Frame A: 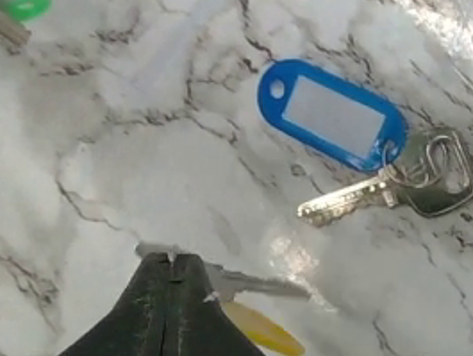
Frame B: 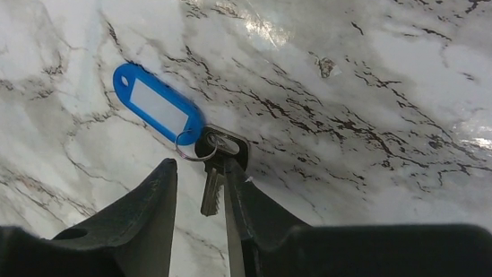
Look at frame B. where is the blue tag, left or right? left
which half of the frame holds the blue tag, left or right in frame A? right
